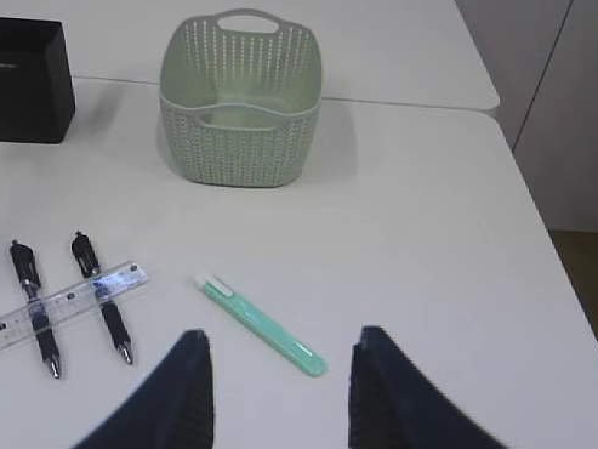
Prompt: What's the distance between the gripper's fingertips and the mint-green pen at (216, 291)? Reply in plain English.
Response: Measured from the fingertips, the mint-green pen at (216, 291) is 35 centimetres away.

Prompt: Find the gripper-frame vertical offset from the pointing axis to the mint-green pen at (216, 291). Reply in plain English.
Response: In the gripper frame, the vertical correction needed to align with the mint-green pen at (216, 291) is 17 centimetres down.

